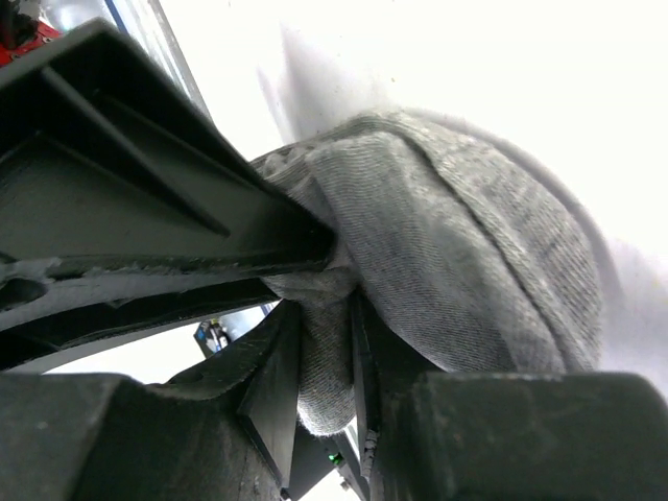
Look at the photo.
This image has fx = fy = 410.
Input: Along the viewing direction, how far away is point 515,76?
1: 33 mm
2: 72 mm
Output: 2
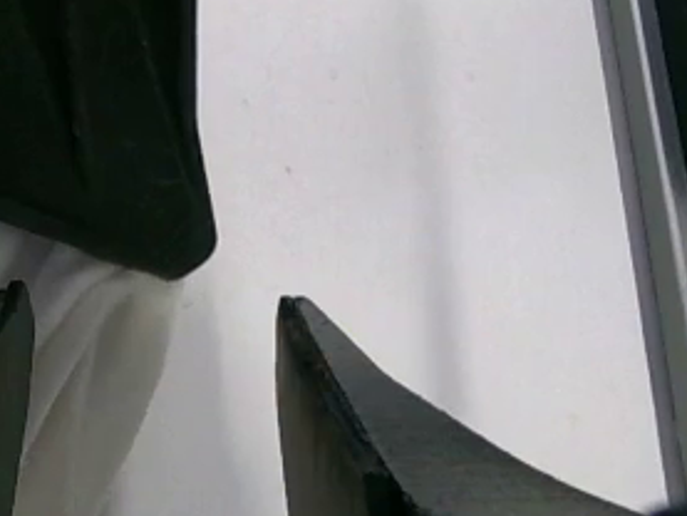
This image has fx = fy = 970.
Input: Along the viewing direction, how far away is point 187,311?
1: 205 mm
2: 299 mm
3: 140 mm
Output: 1
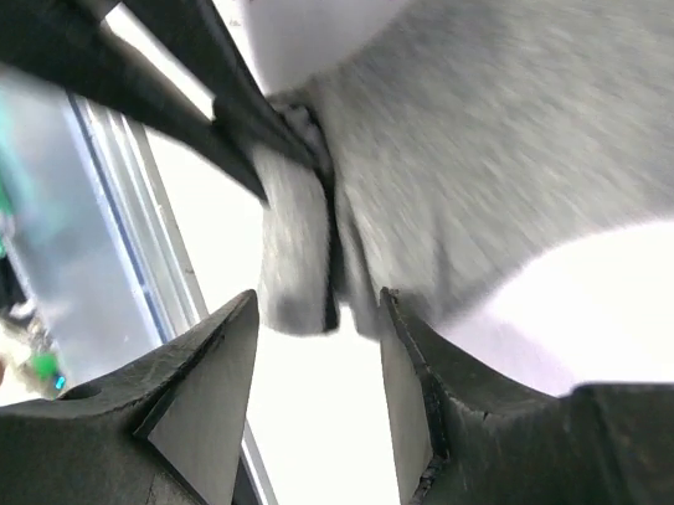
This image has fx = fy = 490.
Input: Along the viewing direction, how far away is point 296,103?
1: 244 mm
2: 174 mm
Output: 2
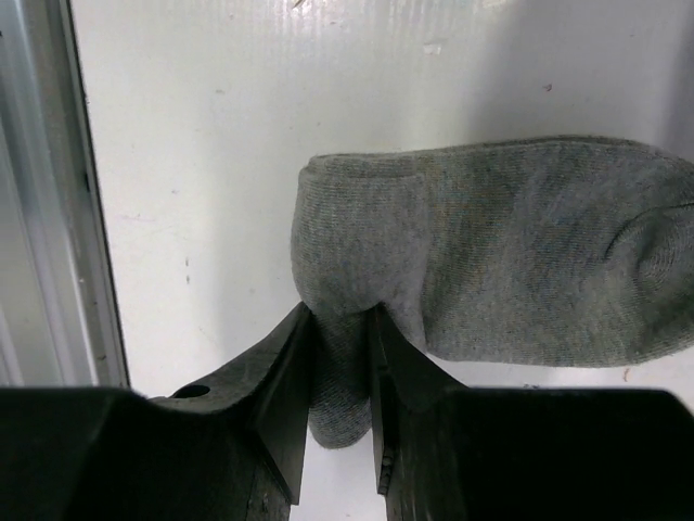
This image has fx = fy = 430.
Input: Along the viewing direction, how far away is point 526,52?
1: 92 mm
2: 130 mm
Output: 2
